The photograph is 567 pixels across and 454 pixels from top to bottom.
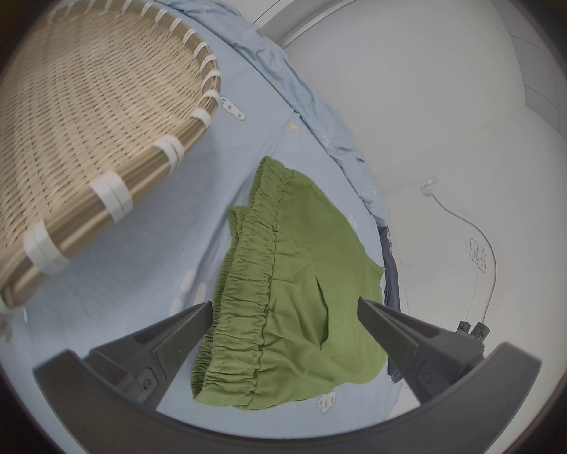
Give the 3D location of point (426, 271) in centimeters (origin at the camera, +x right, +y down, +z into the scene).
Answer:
(87.8, 27.9, 74.1)

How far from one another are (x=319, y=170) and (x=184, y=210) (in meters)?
0.33

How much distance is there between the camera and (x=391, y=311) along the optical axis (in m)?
0.07

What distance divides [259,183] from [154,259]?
0.10m

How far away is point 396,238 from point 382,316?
4.017 feet

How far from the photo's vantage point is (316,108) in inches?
17.25

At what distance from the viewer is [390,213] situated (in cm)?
115.2

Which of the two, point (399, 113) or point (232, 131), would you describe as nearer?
point (232, 131)

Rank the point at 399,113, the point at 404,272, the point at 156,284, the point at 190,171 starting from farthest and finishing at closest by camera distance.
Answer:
1. the point at 399,113
2. the point at 404,272
3. the point at 190,171
4. the point at 156,284

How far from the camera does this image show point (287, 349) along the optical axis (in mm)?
99

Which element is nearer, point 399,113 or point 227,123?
point 227,123

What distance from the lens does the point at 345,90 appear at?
1028 mm

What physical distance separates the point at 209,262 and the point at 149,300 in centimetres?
5.1

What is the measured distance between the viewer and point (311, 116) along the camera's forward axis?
43.5 centimetres

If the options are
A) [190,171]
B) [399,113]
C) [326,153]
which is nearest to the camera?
[190,171]

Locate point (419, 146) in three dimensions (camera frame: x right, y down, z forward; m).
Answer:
(1.419, -0.838, 1.210)

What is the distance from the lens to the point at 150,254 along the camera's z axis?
85 mm

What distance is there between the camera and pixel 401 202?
3.645 ft

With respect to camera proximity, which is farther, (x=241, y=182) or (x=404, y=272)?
(x=404, y=272)

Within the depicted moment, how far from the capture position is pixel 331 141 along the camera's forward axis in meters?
0.48

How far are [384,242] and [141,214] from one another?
841 millimetres

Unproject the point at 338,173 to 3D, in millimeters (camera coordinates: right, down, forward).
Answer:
(186, -179, 501)

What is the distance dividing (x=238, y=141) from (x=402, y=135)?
5.834 feet
